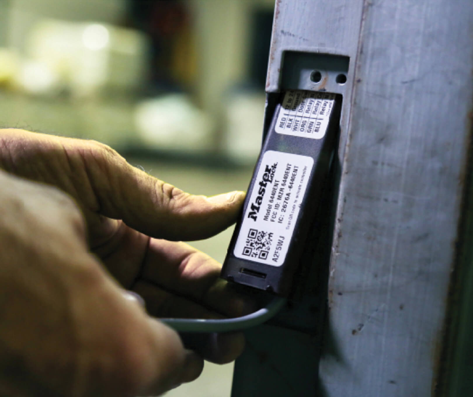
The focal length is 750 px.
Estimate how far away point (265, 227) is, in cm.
36.5
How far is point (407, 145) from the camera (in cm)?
32.8
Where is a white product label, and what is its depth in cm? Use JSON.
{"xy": [273, 208], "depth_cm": 36.4}
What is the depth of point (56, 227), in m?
0.27
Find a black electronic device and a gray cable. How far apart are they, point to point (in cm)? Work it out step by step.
Black electronic device: at (285, 192), depth ≈ 36.2 cm
Gray cable: at (227, 322), depth ≈ 34.0 cm
Gap across the image ≈ 6.5 cm
Depth gap = 36.2 − 34.0 = 2.2 cm
Distance = √(gap across the image² + depth gap²) = √(6.5² + 2.2²) = 6.9 cm
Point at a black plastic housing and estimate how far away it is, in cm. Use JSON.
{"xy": [306, 210], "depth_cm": 35.4}
